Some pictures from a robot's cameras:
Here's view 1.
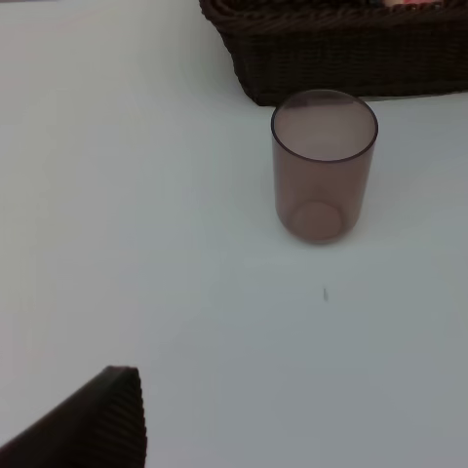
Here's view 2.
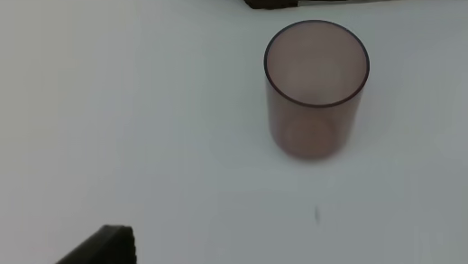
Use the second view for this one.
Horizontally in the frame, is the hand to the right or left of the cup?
left
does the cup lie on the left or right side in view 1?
right
